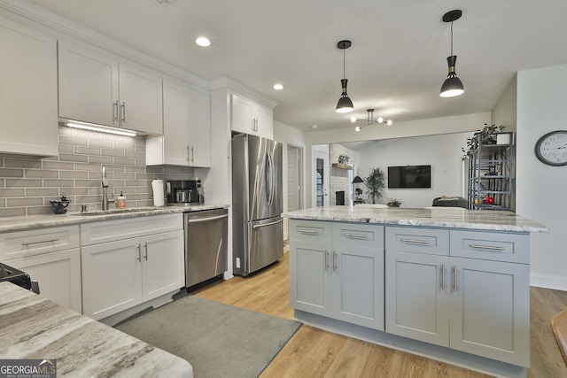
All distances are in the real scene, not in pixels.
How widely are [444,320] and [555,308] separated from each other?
176cm

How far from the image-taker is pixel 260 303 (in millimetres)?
2729

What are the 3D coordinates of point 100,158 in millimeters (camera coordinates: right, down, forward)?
(-1805, -297, 2709)

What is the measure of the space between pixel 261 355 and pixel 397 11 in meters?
2.70

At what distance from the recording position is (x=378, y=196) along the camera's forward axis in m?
9.30

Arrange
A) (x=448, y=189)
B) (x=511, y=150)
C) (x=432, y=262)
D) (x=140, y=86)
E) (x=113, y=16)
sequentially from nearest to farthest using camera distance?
(x=432, y=262) → (x=113, y=16) → (x=140, y=86) → (x=511, y=150) → (x=448, y=189)

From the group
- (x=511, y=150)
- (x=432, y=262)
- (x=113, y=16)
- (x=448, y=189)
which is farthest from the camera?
(x=448, y=189)

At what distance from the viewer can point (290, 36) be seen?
7.94 feet

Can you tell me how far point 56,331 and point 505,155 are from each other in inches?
188

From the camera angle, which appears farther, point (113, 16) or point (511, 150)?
point (511, 150)

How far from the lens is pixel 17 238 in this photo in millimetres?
1744

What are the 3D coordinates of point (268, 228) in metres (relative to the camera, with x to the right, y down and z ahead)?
(-0.20, 0.54, 3.73)

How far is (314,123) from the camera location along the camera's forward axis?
5703 millimetres

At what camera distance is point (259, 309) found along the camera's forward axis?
2.59 metres

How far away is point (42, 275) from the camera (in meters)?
1.84

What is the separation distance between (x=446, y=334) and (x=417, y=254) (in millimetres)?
516

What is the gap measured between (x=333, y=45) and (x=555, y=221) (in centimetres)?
313

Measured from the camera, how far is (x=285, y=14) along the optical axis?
2111 mm

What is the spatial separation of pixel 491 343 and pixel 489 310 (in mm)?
197

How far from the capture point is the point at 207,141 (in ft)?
11.4

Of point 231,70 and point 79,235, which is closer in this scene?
point 79,235

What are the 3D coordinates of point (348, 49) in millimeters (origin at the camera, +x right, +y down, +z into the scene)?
(629, -1353, 2652)

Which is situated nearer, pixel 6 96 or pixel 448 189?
pixel 6 96
